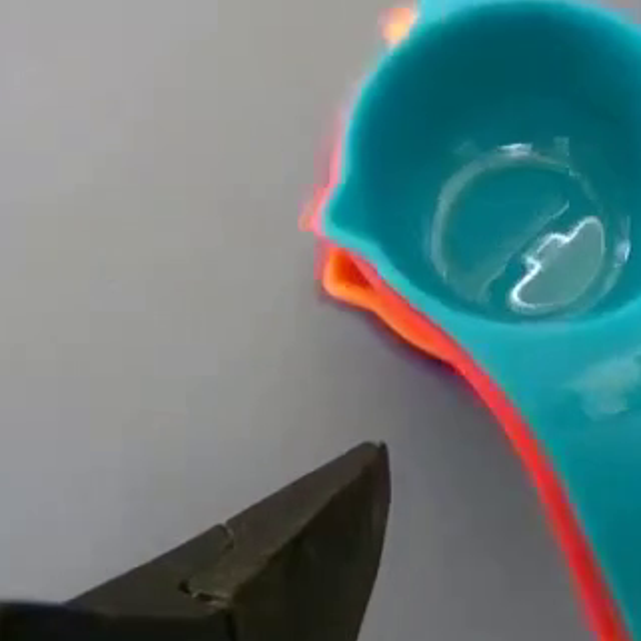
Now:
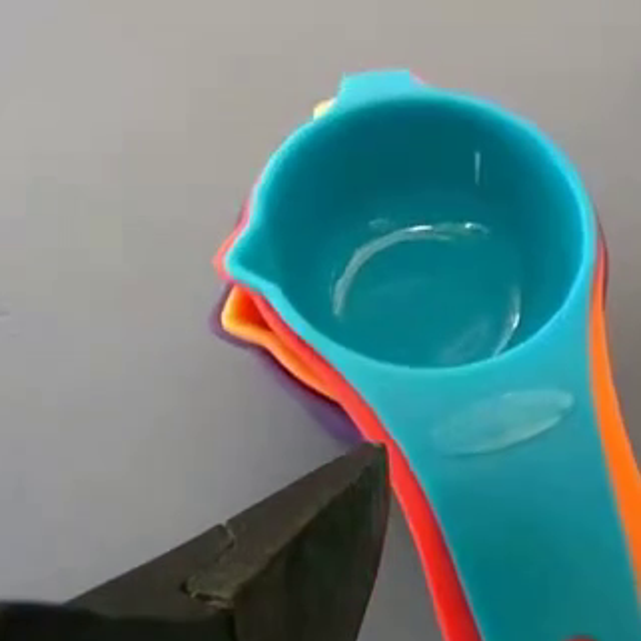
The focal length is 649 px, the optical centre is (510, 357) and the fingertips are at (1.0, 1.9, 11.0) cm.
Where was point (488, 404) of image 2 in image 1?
[613, 363]
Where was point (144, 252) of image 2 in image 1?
[220, 194]
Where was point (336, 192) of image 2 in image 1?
[420, 121]
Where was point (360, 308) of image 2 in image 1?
[460, 250]
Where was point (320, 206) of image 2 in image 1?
[406, 139]
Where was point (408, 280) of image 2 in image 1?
[509, 215]
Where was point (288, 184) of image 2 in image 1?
[374, 122]
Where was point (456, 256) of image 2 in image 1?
[560, 183]
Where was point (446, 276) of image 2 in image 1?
[550, 207]
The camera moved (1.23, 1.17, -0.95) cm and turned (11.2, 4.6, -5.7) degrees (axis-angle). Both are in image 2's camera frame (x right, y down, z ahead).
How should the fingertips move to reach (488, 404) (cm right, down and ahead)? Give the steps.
Match in image 1: (613, 363)
Lens distortion: small
Corrected for the turn = (613, 363) rotated by (-11.2, -4.6, 5.7) degrees = (554, 499)
Disparity in y = 499 - 404 = 95 px
Pixels from centre = 499 - 357 = 142 px
Depth = (focal length * move down - pixels from centre * move ahead) / disparity = (649 * 1.17 - 142 * (-0.95)) / 95 = (759.33 - (-134.9)) / 95 = 894.23 / 95 = 9.4 cm
Right of the camera = (x - centre x) * depth / focal length = (488 - 510) * 9.4 / 649 = -0.3 cm
Down from the camera = (y - centre y) * depth / focal length = (404 - 357) * 9.4 / 649 = 0.7 cm
Offset = (right, down, depth) - fingertips = (-0.3, 0.7, 9.4) - (1.0, 1.9, 11.0) = (-1.3, -1.2, -1.6) cm
Between the fingers? maybe
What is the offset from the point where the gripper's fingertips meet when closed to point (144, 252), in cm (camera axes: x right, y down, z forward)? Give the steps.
Match in image 1: (220, 194)
Lens distortion: small
Corrected for the turn = (220, 194) rotated by (-11.2, -4.6, 5.7) degrees = (178, 290)
Disparity in y = 290 - 252 = 38 px
Pixels from centre = 290 - 357 = -67 px
Depth = (focal length * move down - pixels from centre * move ahead) / disparity = (649 * 1.17 - (-67) * (-0.95)) / 38 = (759.33 - 63.65) / 38 = 695.68 / 38 = 18.3 cm
Right of the camera = (x - centre x) * depth / focal length = (144 - 510) * 18.3 / 649 = -10.3 cm
Down from the camera = (y - centre y) * depth / focal length = (252 - 357) * 18.3 / 649 = -3.0 cm
Offset = (right, down, depth) - fingertips = (-10.3, -3.0, 18.3) - (1.0, 1.9, 11.0) = (-11.3, -4.9, 7.3) cm
Between the fingers? no
